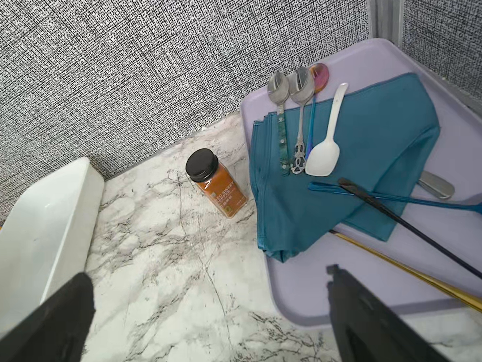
[request] Would moving right or moving left take the gripper away from the lavender tray located at [472, 158]?
[reply] left
[request] The spice jar doesn't move. Which way, right or left, does the lavender tray located at [472, 158] need to travel in the image to reach it?
[reply] left
[request] Imagine someone sliding the spice jar over to the teal cloth located at [388, 126]. Right or left, in the image?
[reply] right
[request] If the gripper moves 300 millimeters straight forward, do its fingertips undershoot the position level with the lavender tray located at [472, 158]? (yes/no)
[reply] no
